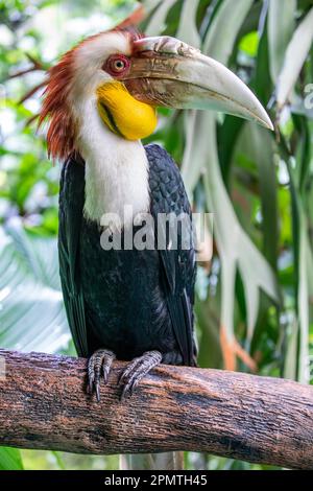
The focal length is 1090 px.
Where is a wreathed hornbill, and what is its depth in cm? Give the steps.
Position in the image: (121, 180)
Endpoints: (124, 393), (134, 29)
Size in pixels = √((134 - 124)² + (393 - 29)²) = 364 px
True size ≈ 45.0 cm
Depth = focal length · true size / size in pixels = 1090 · 45.0 / 364 = 134.8 cm
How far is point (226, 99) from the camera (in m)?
1.267
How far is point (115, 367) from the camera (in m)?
1.343
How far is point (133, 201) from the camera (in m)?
1.337
